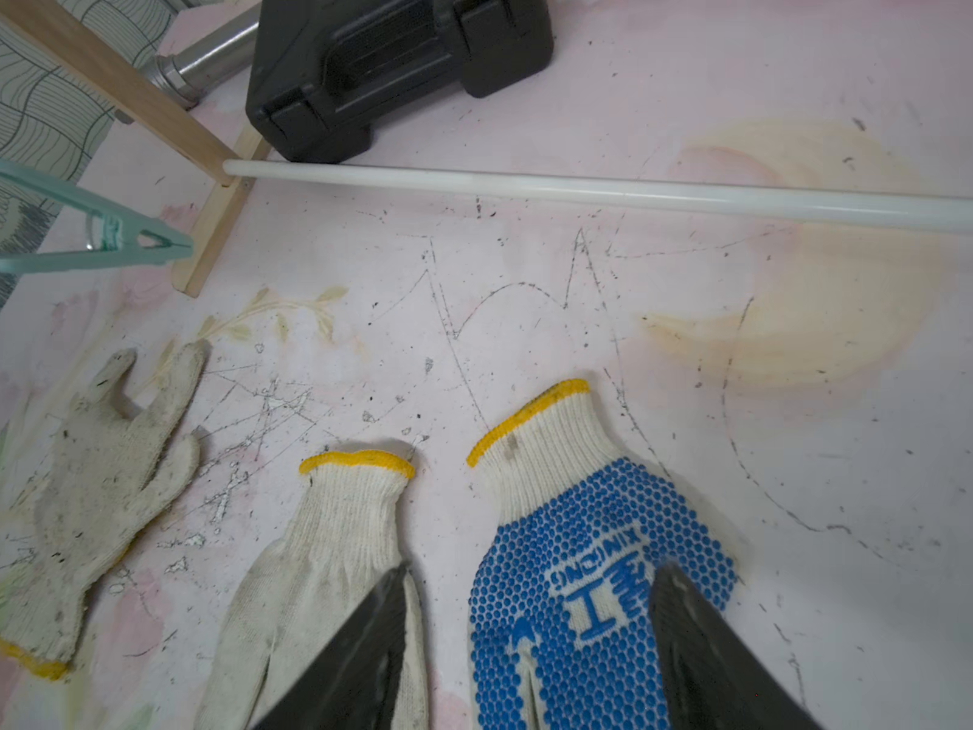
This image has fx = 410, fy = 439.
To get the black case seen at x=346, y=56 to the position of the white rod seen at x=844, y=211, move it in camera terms 28.2 cm to the right, 15.0 cm down and 12.3 cm back.
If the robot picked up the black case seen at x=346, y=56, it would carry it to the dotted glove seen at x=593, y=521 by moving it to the right in the frame.
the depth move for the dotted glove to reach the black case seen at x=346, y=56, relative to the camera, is farther
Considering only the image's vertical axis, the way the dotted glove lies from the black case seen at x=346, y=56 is down.
